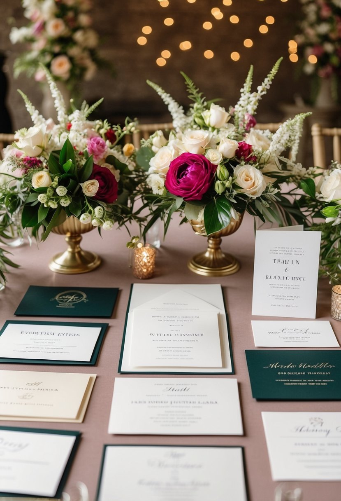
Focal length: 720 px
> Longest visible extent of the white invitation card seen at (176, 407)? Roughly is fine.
0.2 meters.
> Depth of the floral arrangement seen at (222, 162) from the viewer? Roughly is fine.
1.3 meters.
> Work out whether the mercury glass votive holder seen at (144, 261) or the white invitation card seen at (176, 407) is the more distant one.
The mercury glass votive holder.
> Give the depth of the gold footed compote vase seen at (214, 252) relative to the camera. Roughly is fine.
1.5 meters.
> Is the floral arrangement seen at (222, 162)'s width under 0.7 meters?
Yes.
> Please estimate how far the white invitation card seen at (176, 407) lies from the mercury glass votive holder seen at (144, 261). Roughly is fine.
0.4 meters.
